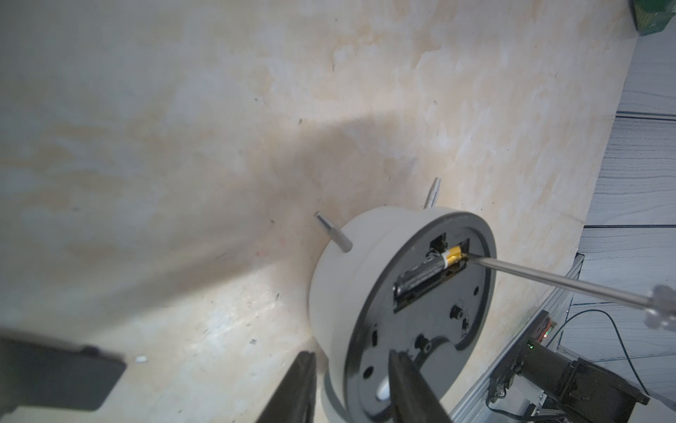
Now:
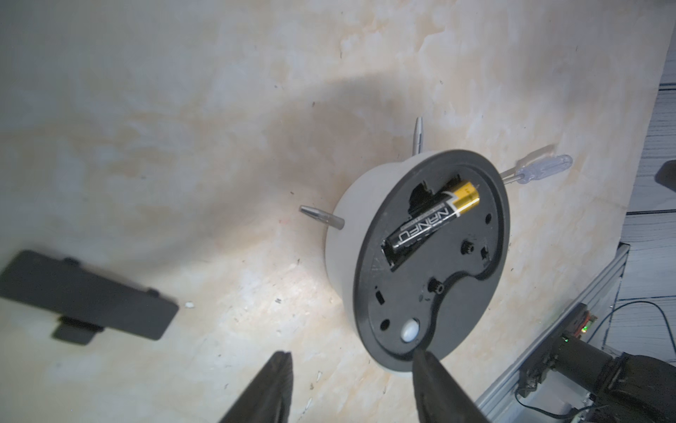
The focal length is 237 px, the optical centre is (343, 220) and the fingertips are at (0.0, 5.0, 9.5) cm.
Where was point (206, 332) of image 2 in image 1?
[162, 388]
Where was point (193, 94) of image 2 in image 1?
[149, 106]
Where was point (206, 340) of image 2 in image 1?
[162, 397]
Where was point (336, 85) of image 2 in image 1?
[327, 101]
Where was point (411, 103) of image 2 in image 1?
[404, 124]
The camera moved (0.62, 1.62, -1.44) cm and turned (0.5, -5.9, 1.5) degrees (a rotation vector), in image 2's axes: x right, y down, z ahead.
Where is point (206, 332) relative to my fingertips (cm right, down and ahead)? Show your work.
In image 1: (162, 388)
Lens distortion: small
Corrected for the turn = (162, 388) rotated by (-0.5, 5.9, -1.5) degrees = (201, 384)
Shift in y = 384 − 332 = 52 px
Pixels from centre = 384 − 220 = 164 px
Depth = (focal length × move down − pixels from centre × move ahead) ÷ shift = (237 × 1.62 − 164 × (-1.44)) ÷ 52 = (383.94 − (-236.16)) ÷ 52 = 620.1 ÷ 52 = 11.9 cm
Right of the camera ≈ -7.0 cm
Down from the camera ≈ 5.3 cm
From the fingertips = (right, down, depth) − fingertips = (-7.0, 5.3, 11.9) − (0.0, 5.0, 9.5) = (-7.0, 0.3, 2.4) cm
Between the fingers? no
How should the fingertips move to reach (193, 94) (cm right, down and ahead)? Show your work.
In image 1: (149, 106)
Lens distortion: small, but non-square pixels can throw off triangulation
Estimated depth ≈ 9.8 cm
Right of the camera ≈ -6.3 cm
Down from the camera ≈ -4.9 cm
From the fingertips = (right, down, depth) − fingertips = (-6.3, -4.9, 9.8) − (0.0, 5.0, 9.5) = (-6.3, -9.9, 0.3) cm
Between the fingers? no
